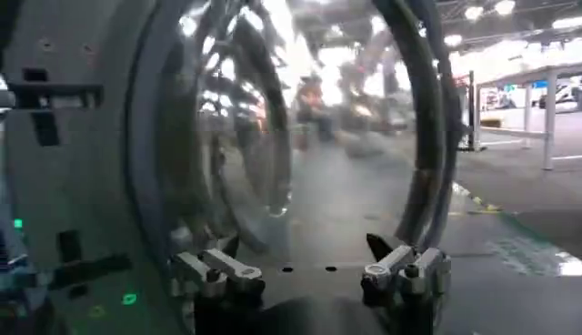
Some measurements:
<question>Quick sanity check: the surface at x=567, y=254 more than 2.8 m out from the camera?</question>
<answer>No.</answer>
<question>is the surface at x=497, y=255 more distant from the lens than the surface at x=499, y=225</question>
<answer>No.</answer>
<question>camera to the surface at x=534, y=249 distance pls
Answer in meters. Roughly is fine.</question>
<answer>1.3 m.</answer>
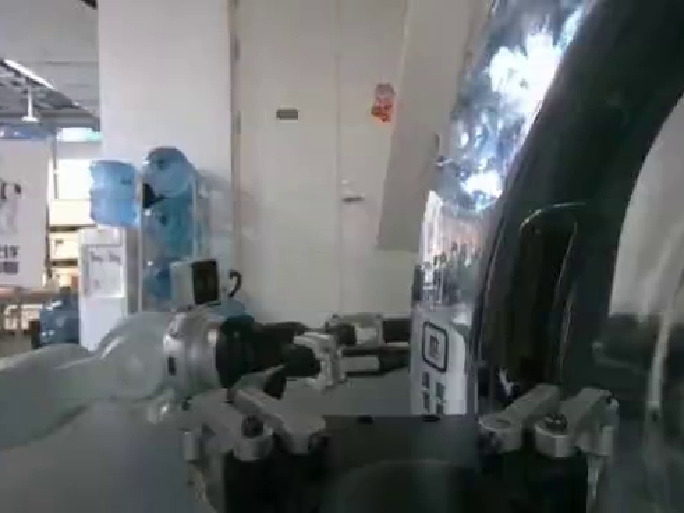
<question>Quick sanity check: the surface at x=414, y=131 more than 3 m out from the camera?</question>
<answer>No.</answer>
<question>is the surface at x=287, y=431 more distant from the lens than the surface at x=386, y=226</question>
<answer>No.</answer>
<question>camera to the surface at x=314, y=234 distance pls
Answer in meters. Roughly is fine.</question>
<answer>3.7 m.</answer>
